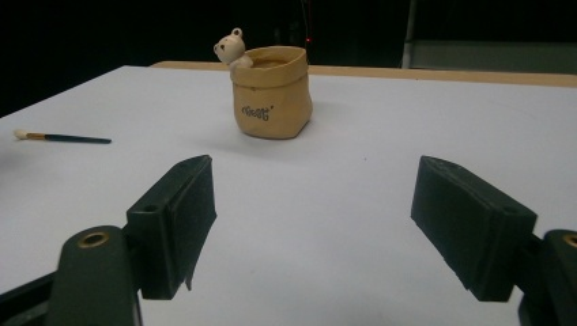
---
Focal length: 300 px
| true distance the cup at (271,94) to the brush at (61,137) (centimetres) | 30.0 |
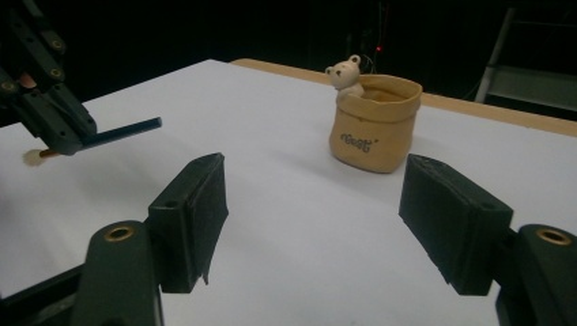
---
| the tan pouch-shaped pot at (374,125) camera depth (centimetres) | 26.5 |
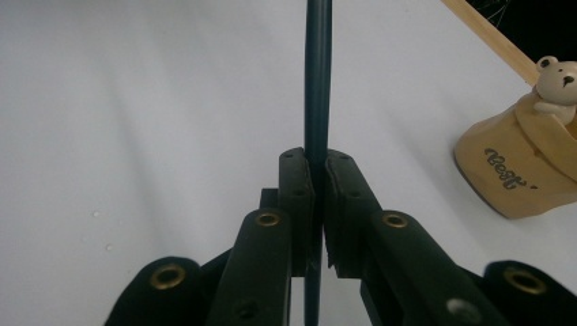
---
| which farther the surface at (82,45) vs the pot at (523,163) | surface at (82,45) |
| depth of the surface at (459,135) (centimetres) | 26.8 |
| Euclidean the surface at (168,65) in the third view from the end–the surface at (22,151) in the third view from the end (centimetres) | 38.2 |
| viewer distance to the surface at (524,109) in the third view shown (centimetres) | 19.4 |
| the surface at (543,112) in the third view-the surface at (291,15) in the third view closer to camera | surface at (543,112) in the third view |
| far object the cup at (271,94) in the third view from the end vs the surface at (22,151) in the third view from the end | surface at (22,151) in the third view from the end |
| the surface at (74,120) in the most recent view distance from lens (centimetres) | 19.4 |
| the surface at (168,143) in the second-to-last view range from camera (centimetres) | 37.4 |
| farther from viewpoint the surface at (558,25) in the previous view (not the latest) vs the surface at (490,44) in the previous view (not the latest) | surface at (490,44) in the previous view (not the latest) |
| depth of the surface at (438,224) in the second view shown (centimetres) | 8.2 |
